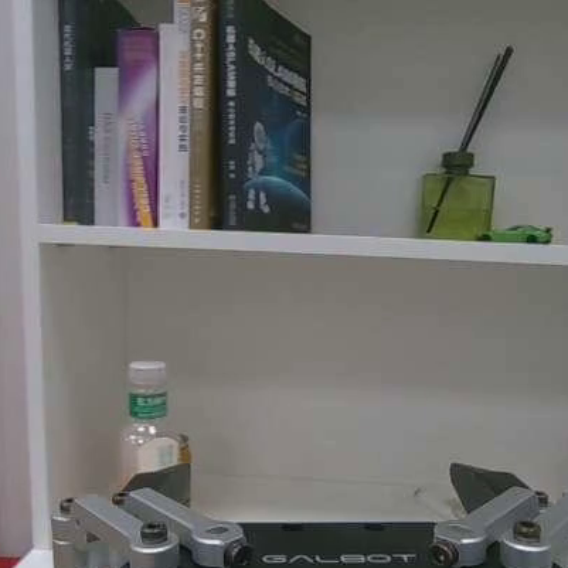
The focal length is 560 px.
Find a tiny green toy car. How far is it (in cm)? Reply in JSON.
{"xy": [543, 238], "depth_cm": 55.3}
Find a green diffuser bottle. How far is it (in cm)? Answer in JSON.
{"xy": [458, 197], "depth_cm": 70.3}
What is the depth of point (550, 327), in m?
0.762
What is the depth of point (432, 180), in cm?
70.0
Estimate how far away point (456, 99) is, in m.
0.718
